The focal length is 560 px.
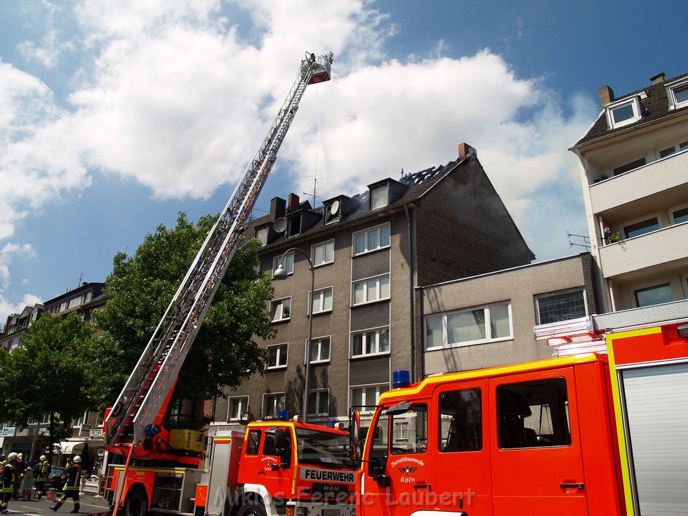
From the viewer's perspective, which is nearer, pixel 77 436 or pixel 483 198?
pixel 483 198

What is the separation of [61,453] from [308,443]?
33873 millimetres

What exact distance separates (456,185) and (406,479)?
21.6 m

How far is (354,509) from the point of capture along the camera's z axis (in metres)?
10.4

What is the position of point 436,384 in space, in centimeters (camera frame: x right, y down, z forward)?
(114, 156, 695)

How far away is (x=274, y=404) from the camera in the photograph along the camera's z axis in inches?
1040

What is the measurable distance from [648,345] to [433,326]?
16.2 m

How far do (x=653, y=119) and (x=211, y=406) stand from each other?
23739 millimetres

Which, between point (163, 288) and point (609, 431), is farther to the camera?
point (163, 288)

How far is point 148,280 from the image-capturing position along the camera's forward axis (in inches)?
857

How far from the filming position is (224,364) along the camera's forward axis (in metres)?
22.1

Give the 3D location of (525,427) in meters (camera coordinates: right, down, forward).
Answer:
(1.97, 1.84, 6.09)

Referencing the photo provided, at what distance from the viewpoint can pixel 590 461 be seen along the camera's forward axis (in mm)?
5387

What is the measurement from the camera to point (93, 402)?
25578 millimetres

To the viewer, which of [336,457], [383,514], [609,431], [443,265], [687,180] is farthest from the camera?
[443,265]

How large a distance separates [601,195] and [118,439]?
16.8 meters

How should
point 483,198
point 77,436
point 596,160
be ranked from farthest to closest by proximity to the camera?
point 77,436
point 483,198
point 596,160

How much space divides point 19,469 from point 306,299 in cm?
1355

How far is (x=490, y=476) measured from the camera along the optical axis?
238 inches

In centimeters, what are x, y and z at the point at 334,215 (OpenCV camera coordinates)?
(-46, -217, 2859)

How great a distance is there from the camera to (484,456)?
617cm

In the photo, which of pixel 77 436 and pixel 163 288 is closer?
pixel 163 288

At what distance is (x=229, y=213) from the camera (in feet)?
57.8
